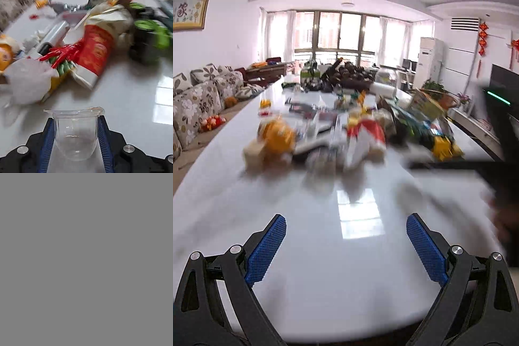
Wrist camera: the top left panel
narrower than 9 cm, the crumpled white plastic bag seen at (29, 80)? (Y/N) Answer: Y
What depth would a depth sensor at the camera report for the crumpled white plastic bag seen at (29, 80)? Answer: approx. 15.5 cm
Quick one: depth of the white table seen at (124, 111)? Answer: approx. 14.8 cm
